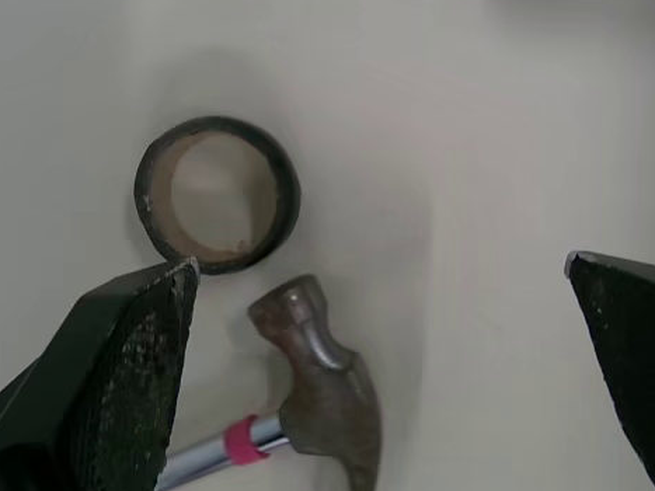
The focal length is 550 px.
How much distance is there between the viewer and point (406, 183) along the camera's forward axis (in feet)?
0.455

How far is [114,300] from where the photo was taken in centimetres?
7.3

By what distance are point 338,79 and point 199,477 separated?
4.41 inches

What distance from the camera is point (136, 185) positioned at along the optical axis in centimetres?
14.3

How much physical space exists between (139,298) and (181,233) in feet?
0.231

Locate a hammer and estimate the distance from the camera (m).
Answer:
(320, 392), 0.134 m

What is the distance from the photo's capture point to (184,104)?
0.463 feet

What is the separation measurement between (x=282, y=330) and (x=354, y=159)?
4.6cm

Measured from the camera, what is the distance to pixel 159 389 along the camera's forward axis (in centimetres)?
8.3

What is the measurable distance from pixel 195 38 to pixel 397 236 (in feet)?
0.238

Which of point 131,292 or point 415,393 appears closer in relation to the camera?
point 131,292

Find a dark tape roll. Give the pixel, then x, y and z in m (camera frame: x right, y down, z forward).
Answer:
[216, 194], at (-0.028, -0.013, 0.143)

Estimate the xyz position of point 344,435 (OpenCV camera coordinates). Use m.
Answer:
(0.004, 0.046, 0.136)

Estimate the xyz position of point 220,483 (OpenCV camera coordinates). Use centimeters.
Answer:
(-2.9, 6.4, 15.2)

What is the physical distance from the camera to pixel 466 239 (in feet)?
0.453

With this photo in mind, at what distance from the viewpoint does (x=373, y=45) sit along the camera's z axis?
0.134 meters

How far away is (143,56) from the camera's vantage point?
141 millimetres

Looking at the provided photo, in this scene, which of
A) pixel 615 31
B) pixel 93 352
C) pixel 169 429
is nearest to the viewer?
pixel 93 352

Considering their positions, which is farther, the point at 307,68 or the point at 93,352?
the point at 307,68
